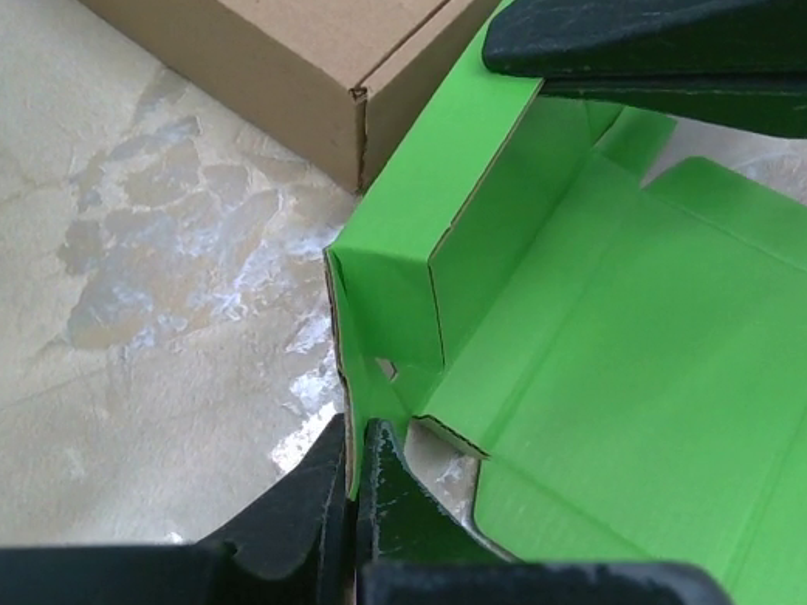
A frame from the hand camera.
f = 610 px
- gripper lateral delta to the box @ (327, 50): left 11mm
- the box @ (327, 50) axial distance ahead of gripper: 89mm
